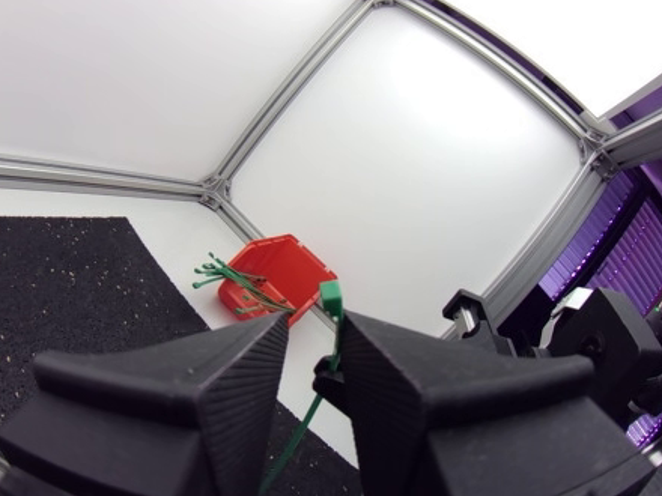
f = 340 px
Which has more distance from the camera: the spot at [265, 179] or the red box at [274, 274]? The spot at [265, 179].
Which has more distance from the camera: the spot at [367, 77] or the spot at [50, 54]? The spot at [367, 77].
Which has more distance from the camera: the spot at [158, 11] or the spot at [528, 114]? The spot at [528, 114].
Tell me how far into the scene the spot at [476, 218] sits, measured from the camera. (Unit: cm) Approximately 74 centimetres.
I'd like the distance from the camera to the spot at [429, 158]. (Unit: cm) Approximately 76 centimetres.
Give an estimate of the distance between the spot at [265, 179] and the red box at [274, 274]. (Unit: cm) Approximately 27 centimetres.
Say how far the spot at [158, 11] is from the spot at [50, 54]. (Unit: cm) Approximately 19 centimetres.
